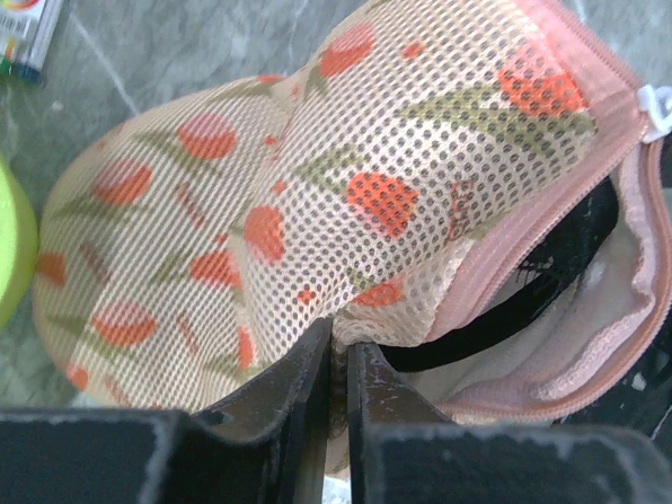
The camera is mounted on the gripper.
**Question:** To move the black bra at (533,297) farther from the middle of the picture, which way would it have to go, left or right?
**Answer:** right

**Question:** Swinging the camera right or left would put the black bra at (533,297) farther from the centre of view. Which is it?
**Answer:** left

